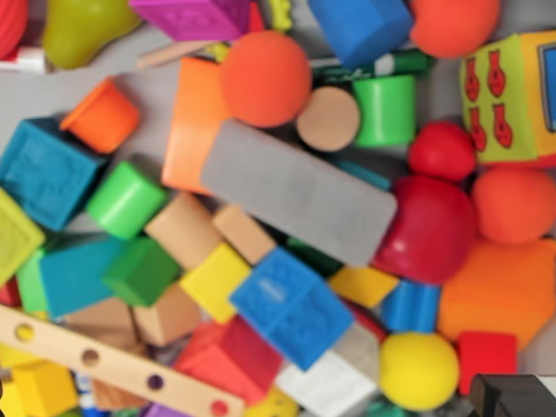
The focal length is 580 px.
Operator: Could you estimate how far point (513,350) is from the camera (meters)?
Robot: 0.448 m
Operator: What's the camera depth reading for point (487,75) (meters)?
Robot: 0.393 m
Operator: Please report the distance between the lens and point (94,210). Measure in meters.
Robot: 0.408 m
Operator: Would you say point (509,177) sits under 0.2 m away from the camera? True or false?
Robot: false
Operator: depth of point (413,254)
Measure in meters.
Robot: 0.397 m
Operator: What's the distance from my viewpoint to point (2,89) (meters)?
Robot: 0.424 m
Operator: In the actual world, point (513,350) is how far from point (413,254) (meters)?
Robot: 0.127 m
